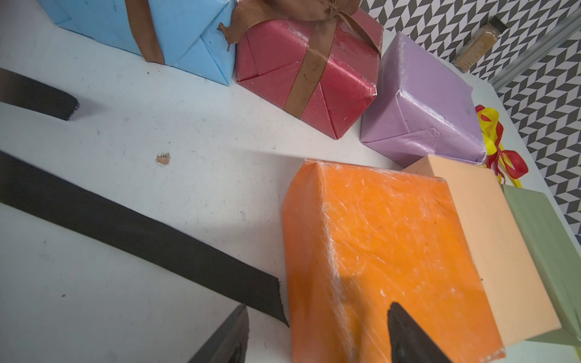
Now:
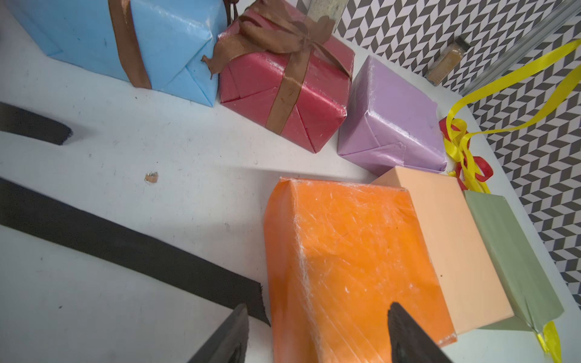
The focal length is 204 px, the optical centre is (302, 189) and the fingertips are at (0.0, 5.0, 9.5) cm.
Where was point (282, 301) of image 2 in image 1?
[305, 300]
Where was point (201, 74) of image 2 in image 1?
[217, 46]
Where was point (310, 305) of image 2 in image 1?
[341, 309]
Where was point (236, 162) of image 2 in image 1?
[253, 146]
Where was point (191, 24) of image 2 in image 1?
out of view
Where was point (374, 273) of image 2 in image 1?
[411, 274]
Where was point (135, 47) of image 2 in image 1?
[146, 12]
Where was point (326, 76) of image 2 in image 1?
[353, 50]
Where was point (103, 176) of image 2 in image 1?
[111, 155]
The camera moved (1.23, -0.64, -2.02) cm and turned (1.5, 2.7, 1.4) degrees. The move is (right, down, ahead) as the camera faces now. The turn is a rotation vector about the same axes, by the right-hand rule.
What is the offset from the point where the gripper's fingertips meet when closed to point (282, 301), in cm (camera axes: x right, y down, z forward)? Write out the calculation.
In image 1: (305, 300)
Lens distortion: small
Without the rotation = (305, 300) rotated by (-1.5, -2.7, -1.4) degrees = (298, 307)
Parallax in x = 298 - 282 = 16 px
Pixels from centre = 298 - 302 = -4 px
Depth = (focal length × move right - pixels from centre × move ahead) / parallax = (204 × 1.23 - (-4) × (-2.02)) / 16 = (250.92 - 8.08) / 16 = 242.84 / 16 = 15.2 cm
Right of the camera ≈ -1.5 cm
Down from the camera ≈ 7.8 cm
From the fingertips = (right, down, depth) - fingertips = (-1.5, 7.8, 15.2) - (0.0, 5.0, 9.5) = (-1.5, 2.8, 5.7) cm
Would closing now pinch that exact spot? no
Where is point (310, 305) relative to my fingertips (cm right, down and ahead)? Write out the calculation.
In image 1: (341, 309)
Lens distortion: small
Without the rotation = (341, 309) rotated by (-1.5, -2.7, -1.4) degrees = (335, 314)
Parallax in x = 335 - 310 = 25 px
Pixels from centre = 335 - 302 = 33 px
Depth = (focal length × move right - pixels from centre × move ahead) / parallax = (204 × 1.23 - 33 × (-2.02)) / 25 = (250.92 - (-66.66)) / 25 = 317.58 / 25 = 12.7 cm
Right of the camera ≈ 0.4 cm
Down from the camera ≈ 6.8 cm
From the fingertips = (right, down, depth) - fingertips = (0.4, 6.8, 12.7) - (0.0, 5.0, 9.5) = (0.4, 1.8, 3.2) cm
Would closing now pinch that exact spot? no
